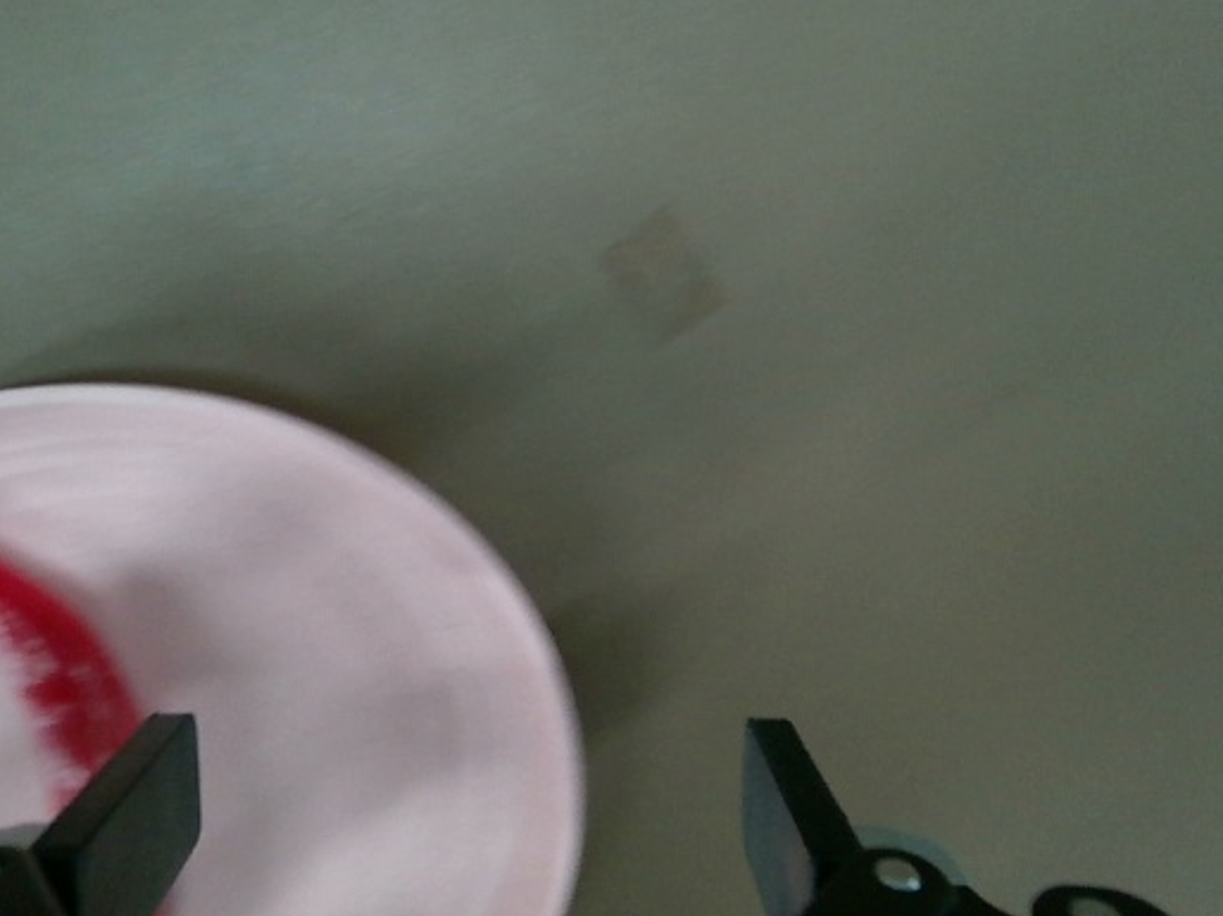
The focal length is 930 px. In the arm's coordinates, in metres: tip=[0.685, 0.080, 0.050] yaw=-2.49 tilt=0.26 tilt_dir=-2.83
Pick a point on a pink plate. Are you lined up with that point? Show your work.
Pink plate: at (279, 591)
Going straight down, the gripper lands at: (437, 628)
Offset right in the image ≈ -0.034 m
Offset up in the image ≈ 0.010 m
Image right, in the arm's axes = (cos(yaw), sin(yaw)) = (cos(-2.49), sin(-2.49)) = (-0.795, -0.606)
Image up, in the arm's axes = (-sin(yaw), cos(yaw)) = (0.606, -0.795)
Move = offset right × image right + offset up × image up = -0.034 × (-0.795, -0.606) + 0.010 × (0.606, -0.795) = (0.033, 0.013) m
Target = tip + move = (0.685, 0.080) + (0.033, 0.013) = (0.718, 0.093) m
Length of the move = √(0.033² + 0.013²) = 0.035 m
Lined up (within 0.02 m)? 0.035 ≥ 0.02, so no
